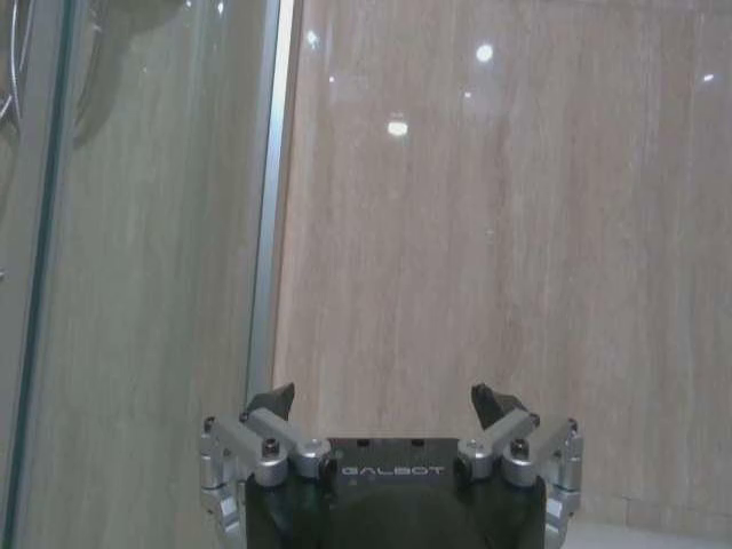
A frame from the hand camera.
**Question:** Please tell me the depth of pixel column 459, row 480 as seen from the camera. Give it in cm.
**Answer:** ~12.3 centimetres

**Question:** From pixel column 423, row 160, how far is pixel column 459, row 480? Give it in cm.
**Answer:** ~52.1 centimetres

**Question:** What's the length of the vector from pixel column 333, row 420 to pixel column 366, row 394? Give it in cm.
**Answer:** ~5.9 centimetres

**Question:** How far away does pixel column 669, row 381 sit from the point where this was shot? Give it in cm.
**Answer:** ~53.1 centimetres

**Question:** How far does pixel column 300, row 341 lie from the point of view of this shot? Give it in cm.
**Answer:** ~58.3 centimetres

**Question:** In this picture, how far from the camera is pixel column 423, row 160? Give it in cm.
**Answer:** ~60.2 centimetres

**Question:** Looking at this photo, what's the depth of pixel column 366, row 394? Give it in cm.
**Answer:** ~56.5 centimetres

